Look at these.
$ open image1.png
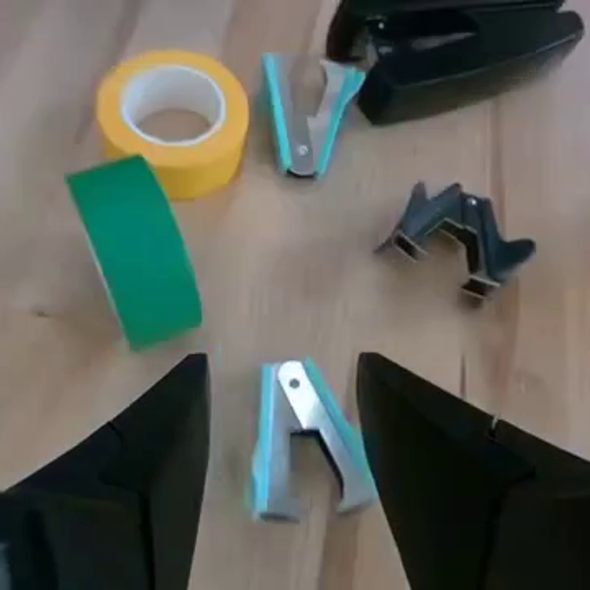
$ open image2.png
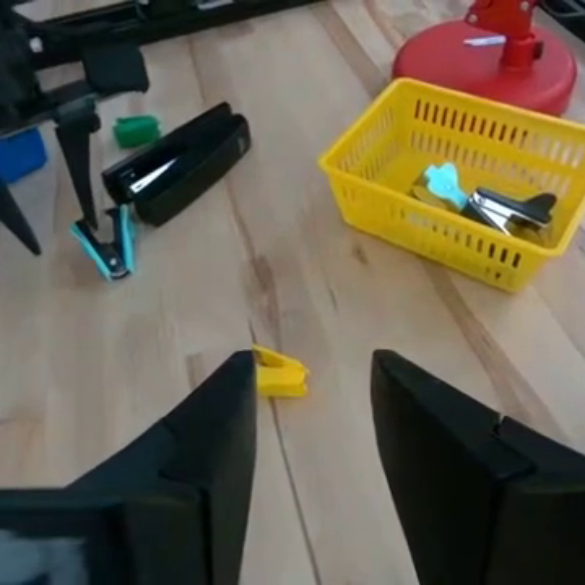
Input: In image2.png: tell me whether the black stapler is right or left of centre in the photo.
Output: left
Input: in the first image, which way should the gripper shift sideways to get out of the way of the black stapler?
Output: left
